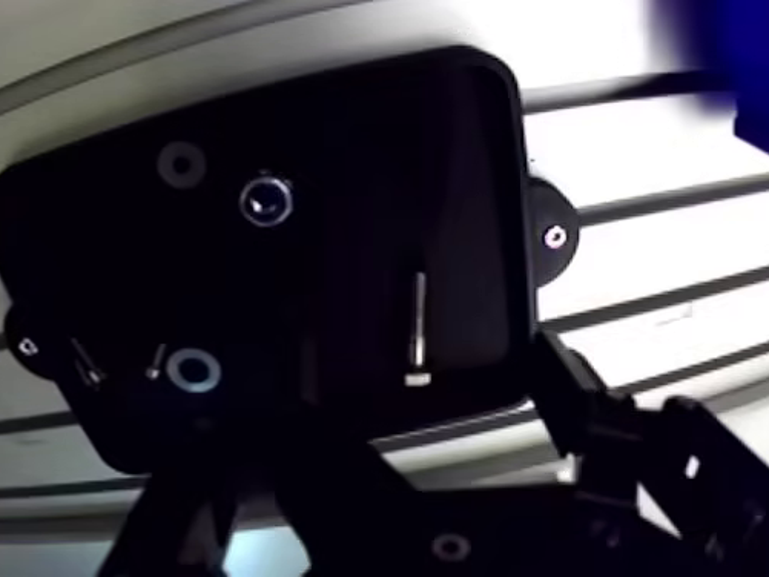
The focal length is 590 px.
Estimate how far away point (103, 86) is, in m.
0.190
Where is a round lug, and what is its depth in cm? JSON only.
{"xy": [550, 235], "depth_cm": 21.1}
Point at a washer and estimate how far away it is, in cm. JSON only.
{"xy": [194, 369], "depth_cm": 24.2}
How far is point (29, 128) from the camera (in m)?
0.196
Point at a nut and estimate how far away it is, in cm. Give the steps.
Location: (269, 200)
Edges: (238, 204), (292, 199)
Apparent span = sqrt((292 - 238)**2 + (204 - 199)**2) = 54 px
Real span ~ 1.8 cm
Distance = focal length * real span / apparent span = 590 * 1.8 / 54 = 19.7 cm
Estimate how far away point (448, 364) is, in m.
0.239
